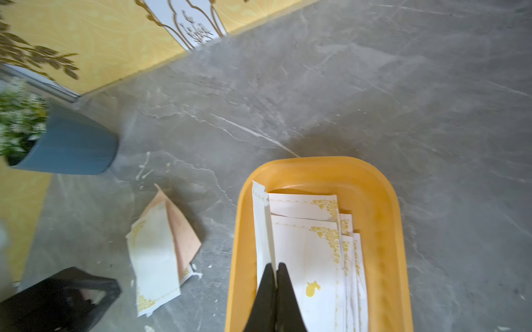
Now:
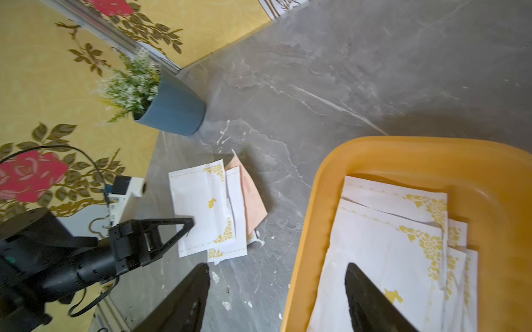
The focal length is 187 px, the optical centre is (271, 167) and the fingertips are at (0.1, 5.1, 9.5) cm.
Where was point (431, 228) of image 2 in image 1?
[330, 224]
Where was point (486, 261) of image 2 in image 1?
[365, 239]
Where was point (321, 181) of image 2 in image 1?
[244, 203]
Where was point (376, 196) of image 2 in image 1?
[292, 206]
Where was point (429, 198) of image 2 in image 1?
[327, 200]
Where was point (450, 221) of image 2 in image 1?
[341, 215]
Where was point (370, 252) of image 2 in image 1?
[293, 254]
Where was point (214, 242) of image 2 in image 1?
[142, 292]
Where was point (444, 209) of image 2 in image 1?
[336, 206]
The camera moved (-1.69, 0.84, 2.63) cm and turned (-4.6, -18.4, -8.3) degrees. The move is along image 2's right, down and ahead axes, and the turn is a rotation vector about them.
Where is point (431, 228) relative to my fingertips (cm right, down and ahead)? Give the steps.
Same point in image 1: (330, 224)
Lens distortion: small
Corrected for the turn = (330, 224) rotated by (4.6, 18.4, 8.3) degrees = (394, 229)
Disparity in x = 394 - 431 = -37 px
Pixels from centre = 394 - 271 = 123 px
Depth = (focal length × move right - pixels from centre × move ahead) / disparity = (187 × (-1.69) - 123 × 2.63) / (-37) = (-316.03 - 323.49) / (-37) = -639.52 / (-37) = 17.3 cm
Right of the camera ≈ 14.7 cm
Down from the camera ≈ 5.3 cm
Offset = (right, down, depth) - fingertips = (14.7, 5.3, 17.3) - (0.1, 5.1, 9.5) = (14.6, 0.2, 7.8) cm
Between the fingers? no
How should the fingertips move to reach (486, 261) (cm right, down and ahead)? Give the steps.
Same point in image 1: (365, 239)
Lens distortion: small
Corrected for the turn = (365, 239) rotated by (4.6, 18.4, 8.3) degrees = (438, 258)
Disparity in x = 438 - 486 = -48 px
Pixels from centre = 438 - 271 = 167 px
Depth = (focal length × move right - pixels from centre × move ahead) / disparity = (187 × (-1.69) - 167 × 2.63) / (-48) = (-316.03 - 439.21) / (-48) = -755.24 / (-48) = 15.7 cm
Right of the camera ≈ 18.1 cm
Down from the camera ≈ 7.4 cm
Offset = (right, down, depth) - fingertips = (18.1, 7.4, 15.7) - (0.1, 5.1, 9.5) = (18.0, 2.3, 6.2) cm
Between the fingers? no
